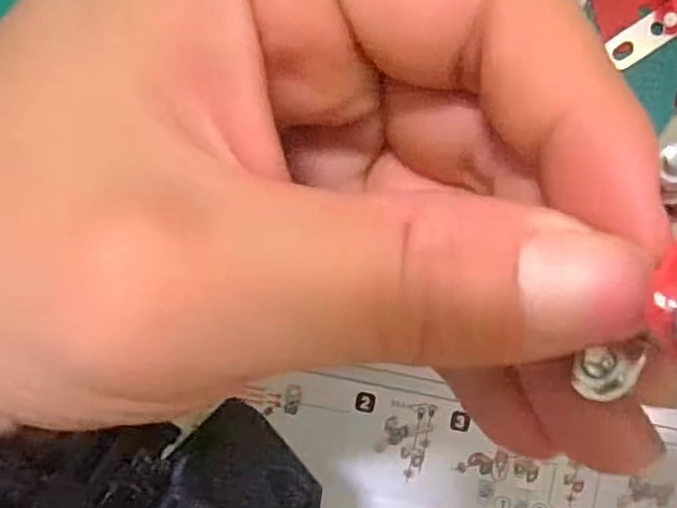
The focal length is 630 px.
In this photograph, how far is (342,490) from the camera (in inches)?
7.66

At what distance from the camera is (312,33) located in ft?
0.284

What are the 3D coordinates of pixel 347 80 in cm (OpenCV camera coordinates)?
(0.2, -2.5, 9.4)

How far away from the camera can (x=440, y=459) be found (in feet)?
0.625

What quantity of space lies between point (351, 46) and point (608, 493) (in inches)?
6.27

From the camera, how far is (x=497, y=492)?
0.611 feet

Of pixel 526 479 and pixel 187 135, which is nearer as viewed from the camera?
pixel 187 135

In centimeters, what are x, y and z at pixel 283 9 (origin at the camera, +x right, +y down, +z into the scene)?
(-0.6, -3.1, 8.4)

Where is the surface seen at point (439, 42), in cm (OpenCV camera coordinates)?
(1.4, -2.8, 8.3)

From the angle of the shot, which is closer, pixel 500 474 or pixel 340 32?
pixel 340 32

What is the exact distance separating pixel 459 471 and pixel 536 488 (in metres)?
0.025

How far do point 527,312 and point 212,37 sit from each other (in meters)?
0.053

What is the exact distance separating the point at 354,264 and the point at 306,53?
32 mm

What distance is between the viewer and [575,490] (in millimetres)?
183

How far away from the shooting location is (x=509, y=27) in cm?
7.9

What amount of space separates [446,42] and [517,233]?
1.08 inches

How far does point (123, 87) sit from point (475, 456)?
0.495 ft

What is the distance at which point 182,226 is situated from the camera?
0.235 ft

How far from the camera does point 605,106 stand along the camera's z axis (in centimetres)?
7.7

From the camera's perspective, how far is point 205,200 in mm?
75
